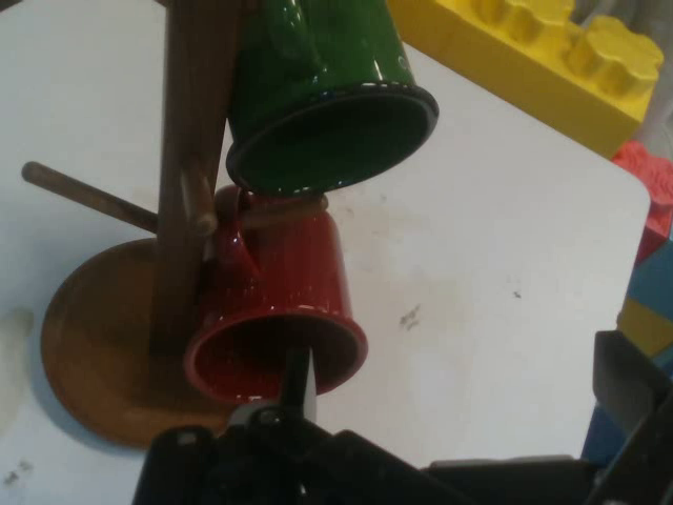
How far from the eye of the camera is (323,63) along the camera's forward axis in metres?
0.234

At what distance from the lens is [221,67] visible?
226 mm

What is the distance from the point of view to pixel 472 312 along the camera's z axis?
0.505m

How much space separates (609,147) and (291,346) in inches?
31.04

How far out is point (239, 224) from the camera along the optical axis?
313 millimetres

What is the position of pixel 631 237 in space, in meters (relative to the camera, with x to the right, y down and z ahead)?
(0.279, -0.014, 0.609)

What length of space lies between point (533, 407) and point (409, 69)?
1.001 ft

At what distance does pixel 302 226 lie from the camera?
36.0 cm

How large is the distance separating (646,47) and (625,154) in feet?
0.621

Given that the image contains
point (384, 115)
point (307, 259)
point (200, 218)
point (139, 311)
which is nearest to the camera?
point (200, 218)

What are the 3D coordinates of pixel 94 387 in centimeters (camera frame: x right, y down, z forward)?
(-14.3, 8.0, 37.7)

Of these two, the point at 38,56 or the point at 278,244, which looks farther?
the point at 38,56

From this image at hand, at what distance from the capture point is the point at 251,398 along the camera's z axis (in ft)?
1.171

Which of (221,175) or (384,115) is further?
(221,175)

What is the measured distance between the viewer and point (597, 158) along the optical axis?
66.8cm

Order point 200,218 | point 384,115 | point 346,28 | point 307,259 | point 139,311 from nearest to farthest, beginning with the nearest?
point 200,218, point 346,28, point 384,115, point 307,259, point 139,311

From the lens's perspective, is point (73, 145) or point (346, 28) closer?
point (346, 28)

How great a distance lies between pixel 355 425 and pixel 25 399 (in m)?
0.204

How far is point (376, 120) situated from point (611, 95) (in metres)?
0.778

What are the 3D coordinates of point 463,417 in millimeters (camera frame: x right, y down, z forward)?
(88, 117, 450)

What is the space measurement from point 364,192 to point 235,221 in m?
0.252

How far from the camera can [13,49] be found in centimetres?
52.9

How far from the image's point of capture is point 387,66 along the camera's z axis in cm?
24.2
